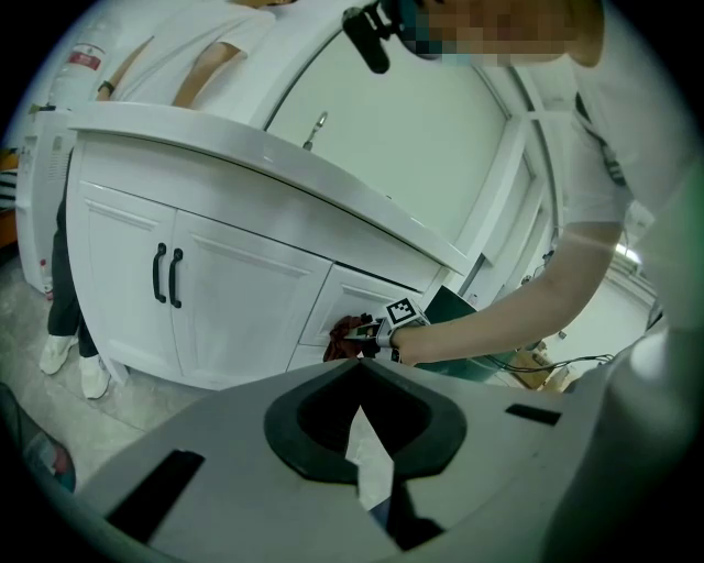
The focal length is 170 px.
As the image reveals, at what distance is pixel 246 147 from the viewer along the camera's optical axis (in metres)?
0.158

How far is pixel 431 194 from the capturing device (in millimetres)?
1036

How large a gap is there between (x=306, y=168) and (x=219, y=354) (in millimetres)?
438

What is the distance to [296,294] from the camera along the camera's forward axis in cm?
32.6

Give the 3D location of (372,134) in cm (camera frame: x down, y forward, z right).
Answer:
(-80.2, 74.6, 9.1)

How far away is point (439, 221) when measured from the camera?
116.6 centimetres

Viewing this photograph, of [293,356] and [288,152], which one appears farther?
[293,356]

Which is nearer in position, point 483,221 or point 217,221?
point 217,221

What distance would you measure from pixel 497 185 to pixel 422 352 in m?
1.677

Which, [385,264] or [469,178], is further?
[469,178]

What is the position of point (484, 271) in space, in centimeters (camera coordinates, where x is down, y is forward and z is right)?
(-11.6, 192.8, 174.2)

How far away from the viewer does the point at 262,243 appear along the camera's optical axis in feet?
0.861

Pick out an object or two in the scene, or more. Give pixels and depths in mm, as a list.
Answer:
- countertop (282, 161): 184 mm

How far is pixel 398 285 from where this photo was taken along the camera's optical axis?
41.9 cm

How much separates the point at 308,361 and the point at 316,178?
42.8 centimetres

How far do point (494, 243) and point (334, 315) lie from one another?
2.199 m

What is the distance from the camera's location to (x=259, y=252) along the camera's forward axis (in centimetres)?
26.6

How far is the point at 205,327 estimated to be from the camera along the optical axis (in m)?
0.277
